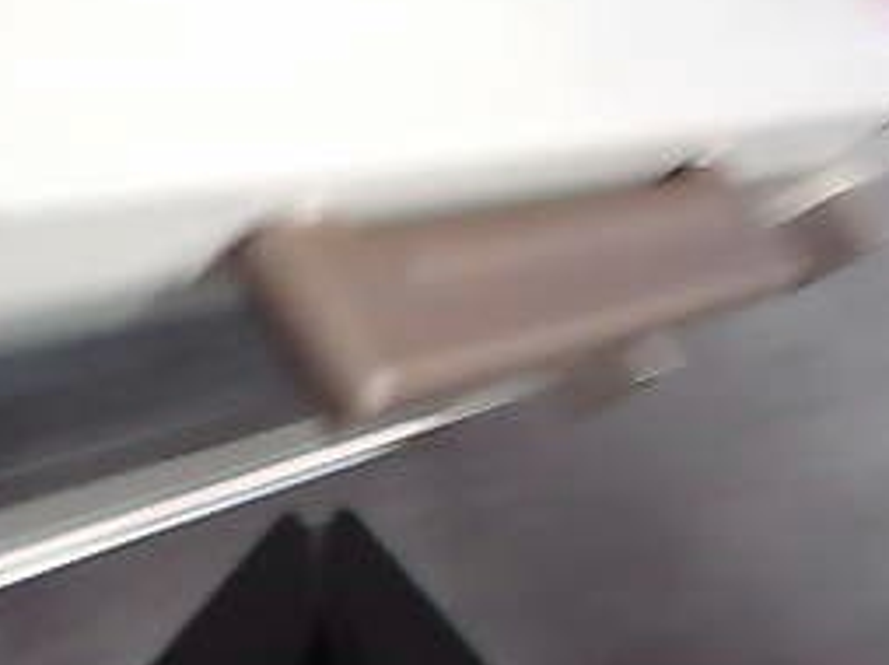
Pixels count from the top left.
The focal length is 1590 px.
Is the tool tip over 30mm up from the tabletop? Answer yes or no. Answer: no
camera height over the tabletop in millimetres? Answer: ~101mm
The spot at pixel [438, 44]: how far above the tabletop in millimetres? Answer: ~0mm
